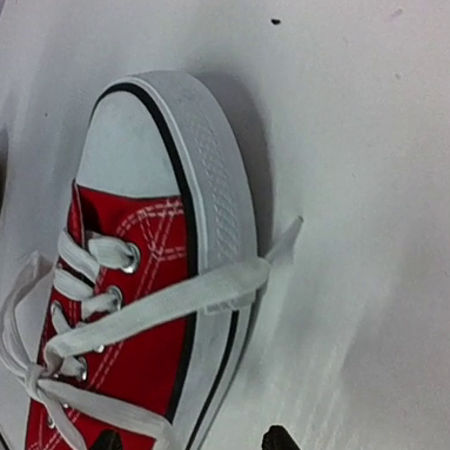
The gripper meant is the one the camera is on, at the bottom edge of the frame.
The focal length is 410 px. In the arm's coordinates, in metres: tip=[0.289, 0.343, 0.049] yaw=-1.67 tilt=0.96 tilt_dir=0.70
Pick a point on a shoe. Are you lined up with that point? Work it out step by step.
Shoe: pixel (159, 274)
Going straight down, the gripper lands at: (305, 402)
Error right in the picture ≈ -0.032 m
Error up in the picture ≈ 0.045 m
Picture right, in the arm's axes = (cos(yaw), sin(yaw)) = (cos(-1.67), sin(-1.67)) = (-0.099, -0.995)
Picture up, in the arm's axes = (-sin(yaw), cos(yaw)) = (0.995, -0.099)
Move = error right · picture right + error up · picture up = -0.032 · (-0.099, -0.995) + 0.045 · (0.995, -0.099) = (0.048, 0.027) m
Goal = tip + move = (0.289, 0.343) + (0.048, 0.027) = (0.337, 0.370) m
Length of the move = √(0.048² + 0.027²) = 0.055 m
Lined up (within 0.02 m)? 0.055 ≥ 0.02, so no
